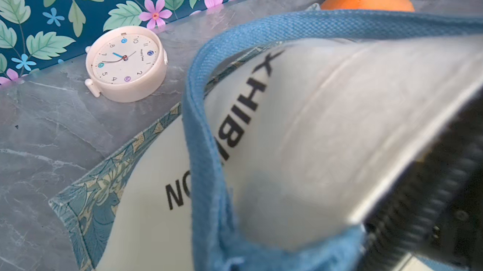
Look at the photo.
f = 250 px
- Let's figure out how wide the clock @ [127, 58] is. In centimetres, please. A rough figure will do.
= 13
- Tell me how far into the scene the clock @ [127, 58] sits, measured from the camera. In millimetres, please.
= 402
